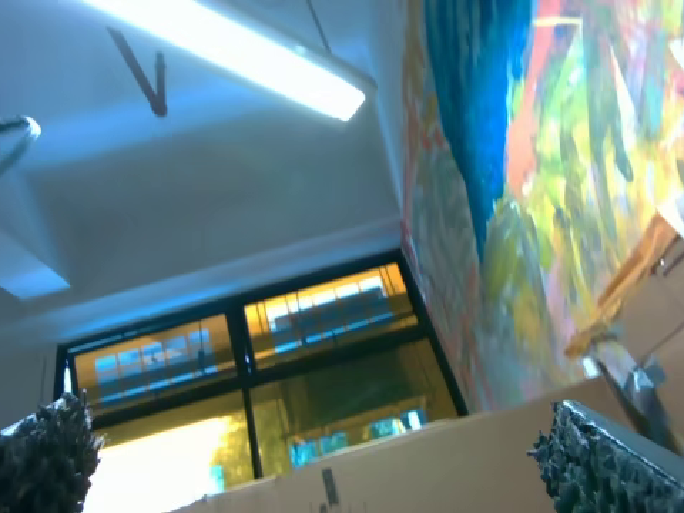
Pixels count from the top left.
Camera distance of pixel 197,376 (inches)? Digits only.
136.6
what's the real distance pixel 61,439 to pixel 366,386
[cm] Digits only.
331.0
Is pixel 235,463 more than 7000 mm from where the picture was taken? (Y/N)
N.
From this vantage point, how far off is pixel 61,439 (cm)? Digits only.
8.2
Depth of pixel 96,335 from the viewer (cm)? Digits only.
369.9
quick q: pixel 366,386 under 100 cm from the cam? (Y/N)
N.
